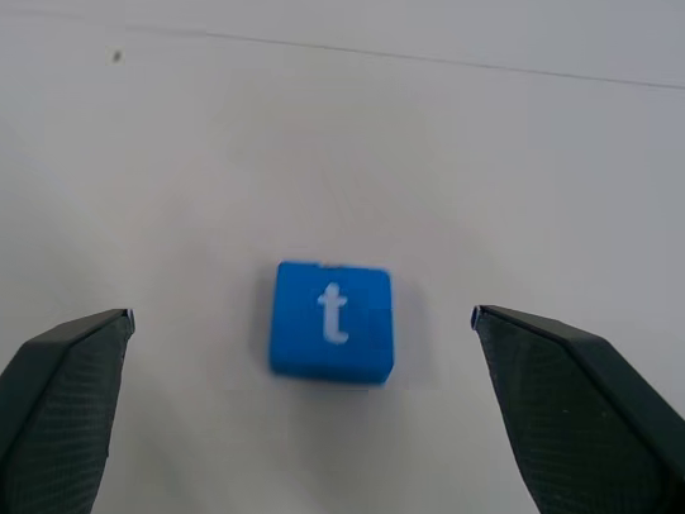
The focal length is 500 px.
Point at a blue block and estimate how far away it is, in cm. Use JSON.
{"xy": [331, 327], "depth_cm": 13.2}
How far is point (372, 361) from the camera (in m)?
0.125
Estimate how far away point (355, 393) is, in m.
0.128
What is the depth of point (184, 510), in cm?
11.0
